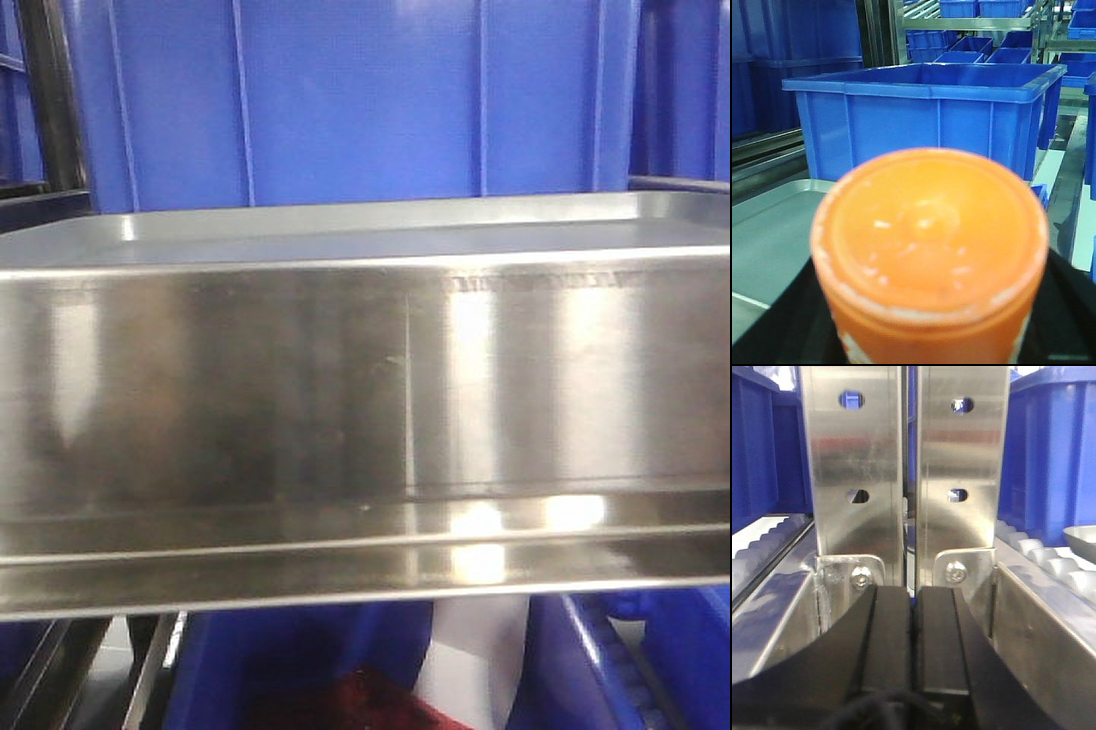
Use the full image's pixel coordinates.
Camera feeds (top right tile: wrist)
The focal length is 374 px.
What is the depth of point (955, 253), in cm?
7.3
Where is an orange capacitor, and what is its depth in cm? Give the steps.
Position in the image: (930, 235)
Edges: (812, 255), (1046, 255)
Size in pixels = 1046 - 812 = 234 px
Physical size ≈ 4.7 cm
Distance = focal length * physical size / size in pixels = 374 * 4.7 / 234 = 7.5 cm
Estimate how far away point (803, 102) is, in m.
0.55
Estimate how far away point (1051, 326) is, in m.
0.08
